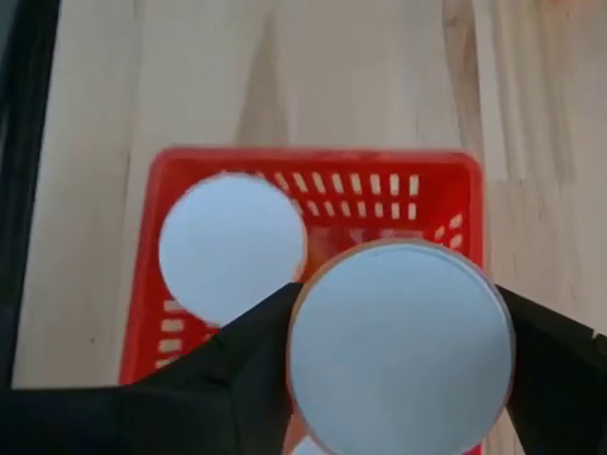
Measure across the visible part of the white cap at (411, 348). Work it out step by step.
Actual size ≈ 4.4 cm
Endpoints: (288, 348), (512, 348)
Size in the image = 512 - 288 = 224 px
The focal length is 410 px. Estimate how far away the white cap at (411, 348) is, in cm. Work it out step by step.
Depth = focal length * actual size / size in the image = 410 * 4.4 / 224 = 8.1 cm
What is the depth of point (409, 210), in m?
0.16
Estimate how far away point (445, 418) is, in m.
0.08
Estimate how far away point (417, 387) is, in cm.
8.1
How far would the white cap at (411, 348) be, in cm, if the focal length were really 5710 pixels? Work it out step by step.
Depth = focal length * actual size / size in the image = 5710 * 4.4 / 224 = 112.2 cm
